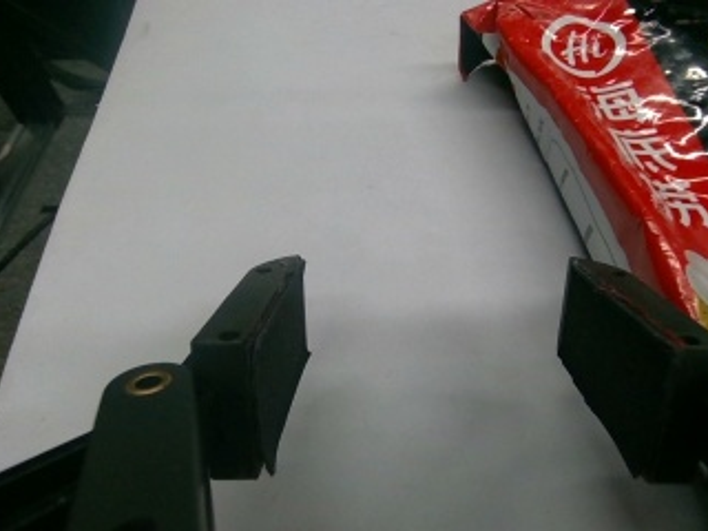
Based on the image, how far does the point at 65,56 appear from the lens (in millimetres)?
1108

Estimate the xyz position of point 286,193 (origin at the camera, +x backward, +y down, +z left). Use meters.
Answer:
(-0.158, -0.023, 0.022)

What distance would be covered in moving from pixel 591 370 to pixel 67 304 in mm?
131

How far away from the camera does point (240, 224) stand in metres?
0.151

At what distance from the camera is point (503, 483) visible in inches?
4.04

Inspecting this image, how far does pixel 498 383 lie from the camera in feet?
0.382

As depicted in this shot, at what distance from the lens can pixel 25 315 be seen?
13.3cm

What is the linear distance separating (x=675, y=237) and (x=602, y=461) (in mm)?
53

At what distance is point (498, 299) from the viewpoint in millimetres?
131

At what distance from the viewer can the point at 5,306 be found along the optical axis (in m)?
0.896

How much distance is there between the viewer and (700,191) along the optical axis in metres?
0.122

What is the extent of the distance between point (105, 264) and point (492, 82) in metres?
0.156

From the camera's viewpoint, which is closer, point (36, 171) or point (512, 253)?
point (512, 253)

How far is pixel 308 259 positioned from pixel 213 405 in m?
0.075

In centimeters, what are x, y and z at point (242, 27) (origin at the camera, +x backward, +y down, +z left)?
(-22.3, -10.9, 5.1)

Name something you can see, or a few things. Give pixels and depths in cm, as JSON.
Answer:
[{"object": "red packet", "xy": [682, 144], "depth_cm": 13.0}]

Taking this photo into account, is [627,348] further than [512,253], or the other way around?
[512,253]

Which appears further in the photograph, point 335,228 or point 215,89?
point 215,89
